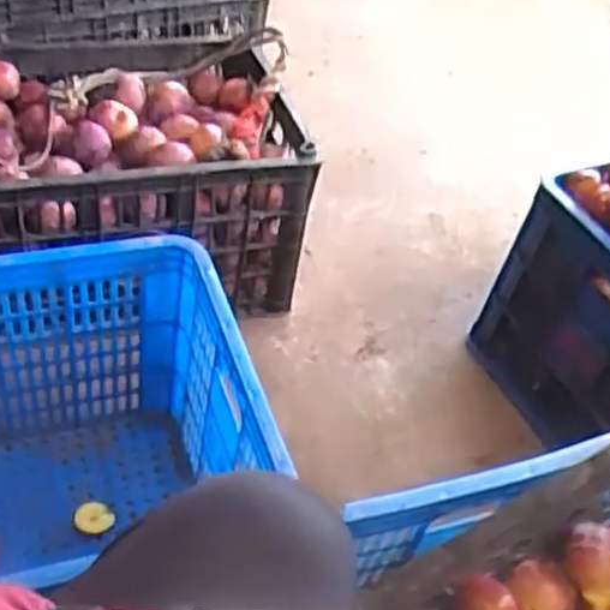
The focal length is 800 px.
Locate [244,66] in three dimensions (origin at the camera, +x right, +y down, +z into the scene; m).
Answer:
(-0.094, -0.360, 1.246)

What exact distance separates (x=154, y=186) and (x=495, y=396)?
621mm

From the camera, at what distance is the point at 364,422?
1.25 m

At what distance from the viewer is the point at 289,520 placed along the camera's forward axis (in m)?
0.53

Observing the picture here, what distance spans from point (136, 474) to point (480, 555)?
0.57 meters

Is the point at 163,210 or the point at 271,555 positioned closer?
the point at 271,555

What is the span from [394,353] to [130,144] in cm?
50.8

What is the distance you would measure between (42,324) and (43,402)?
0.13 meters

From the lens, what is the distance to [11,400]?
0.93m

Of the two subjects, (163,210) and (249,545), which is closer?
(249,545)

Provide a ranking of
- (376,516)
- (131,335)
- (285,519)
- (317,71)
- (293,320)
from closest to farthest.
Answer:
(285,519) < (376,516) < (131,335) < (293,320) < (317,71)

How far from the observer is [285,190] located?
107.5 centimetres

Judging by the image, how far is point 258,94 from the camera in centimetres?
114.3

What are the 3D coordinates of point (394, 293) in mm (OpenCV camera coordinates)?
(138, -16, 1270)

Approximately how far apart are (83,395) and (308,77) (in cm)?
134.6

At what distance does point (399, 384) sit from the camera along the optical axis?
4.153 feet

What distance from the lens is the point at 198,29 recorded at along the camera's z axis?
133.6 centimetres

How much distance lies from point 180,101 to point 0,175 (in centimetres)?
34.9

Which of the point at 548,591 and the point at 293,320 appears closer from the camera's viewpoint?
the point at 548,591

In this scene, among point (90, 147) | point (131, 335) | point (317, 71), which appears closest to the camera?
point (131, 335)

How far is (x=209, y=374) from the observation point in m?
0.87

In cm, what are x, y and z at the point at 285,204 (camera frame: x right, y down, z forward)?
(-2.8, -13.4, 109.6)

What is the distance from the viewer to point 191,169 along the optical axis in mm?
1017
